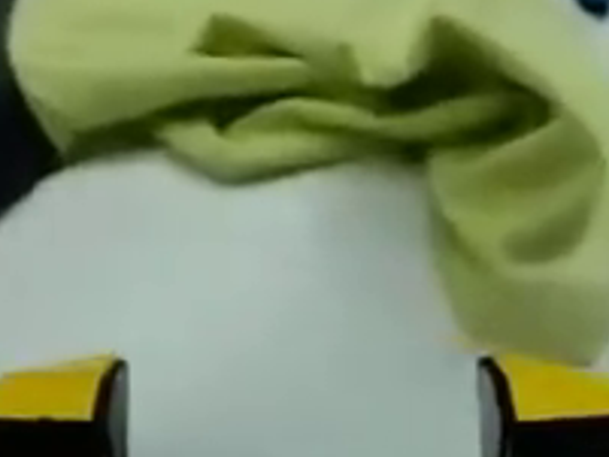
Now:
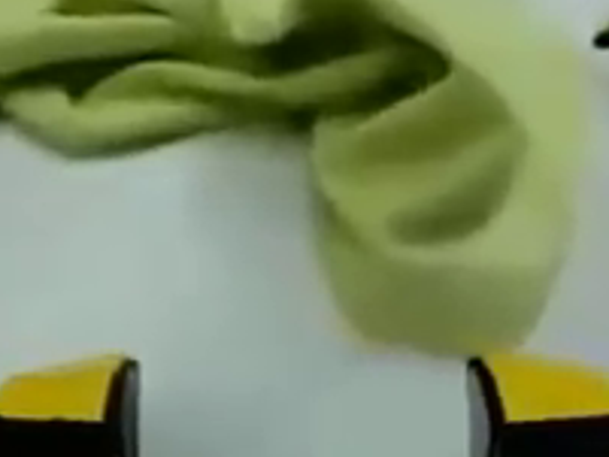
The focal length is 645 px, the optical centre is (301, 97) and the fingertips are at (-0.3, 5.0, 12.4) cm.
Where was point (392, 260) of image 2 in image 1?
[505, 277]
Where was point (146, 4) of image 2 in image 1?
[281, 48]
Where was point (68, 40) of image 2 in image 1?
[213, 79]
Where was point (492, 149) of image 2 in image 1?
[585, 180]
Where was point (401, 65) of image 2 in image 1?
[506, 107]
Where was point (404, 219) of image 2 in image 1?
[515, 241]
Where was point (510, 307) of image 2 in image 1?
[587, 320]
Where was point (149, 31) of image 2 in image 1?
[285, 73]
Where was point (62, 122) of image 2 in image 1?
[215, 153]
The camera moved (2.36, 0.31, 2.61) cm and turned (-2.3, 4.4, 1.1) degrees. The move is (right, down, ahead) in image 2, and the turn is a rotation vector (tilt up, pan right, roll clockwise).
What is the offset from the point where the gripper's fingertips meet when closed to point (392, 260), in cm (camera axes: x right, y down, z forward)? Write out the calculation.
Same point in image 1: (505, 277)
Lens distortion: too large to triangulate
Depth by eye ≈ 15.6 cm
Right of the camera = (x − centre x) × depth ÷ focal length = (392 − 301) × 15.6 ÷ 645 = 2.2 cm
Down from the camera = (y − centre y) × depth ÷ focal length = (260 − 97) × 15.6 ÷ 645 = 3.9 cm
From the fingertips = (right, down, depth) − fingertips = (2.2, 3.9, 15.6) − (-0.3, 5.0, 12.4) = (2.5, -1.1, 3.2) cm
Between the fingers? no
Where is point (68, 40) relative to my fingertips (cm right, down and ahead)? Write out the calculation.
Same point in image 1: (213, 79)
Lens distortion: too large to triangulate
Depth by eye ≈ 17.6 cm
Right of the camera ≈ -6.7 cm
Down from the camera ≈ -1.6 cm
From the fingertips = (right, down, depth) − fingertips = (-6.7, -1.6, 17.6) − (-0.3, 5.0, 12.4) = (-6.4, -6.6, 5.2) cm
Between the fingers? no
